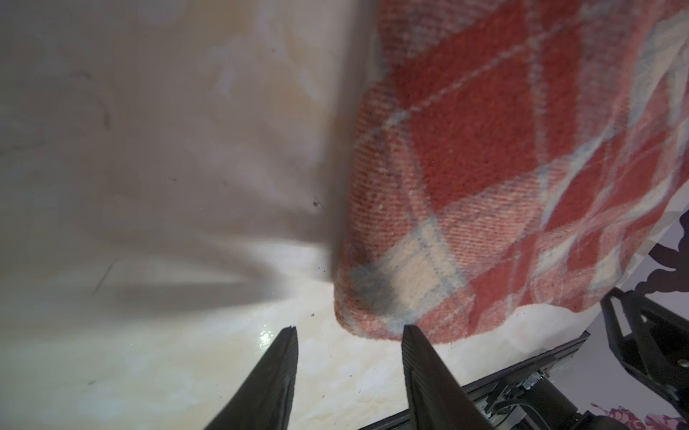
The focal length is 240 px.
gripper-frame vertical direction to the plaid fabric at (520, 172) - up
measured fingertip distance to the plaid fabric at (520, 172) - 87 millimetres
